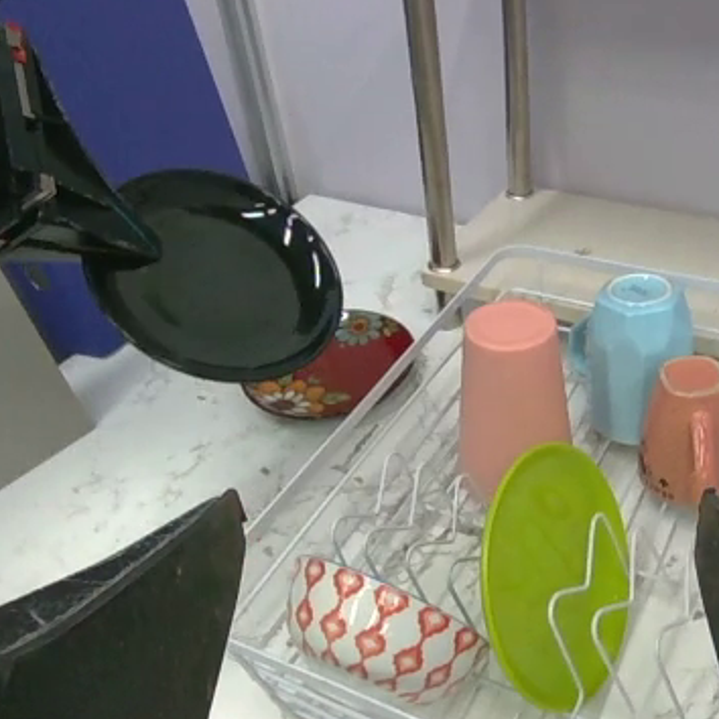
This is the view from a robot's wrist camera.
To avoid the black plate seen at (240,301), the gripper should sidestep right.
Given the bowl seen at (352,622) and the green plate seen at (551,494), the object more distant from the gripper's fingertips is the green plate.
The way the green plate seen at (551,494) must go, vertically in the frame, to land at the black plate seen at (240,301) is up.
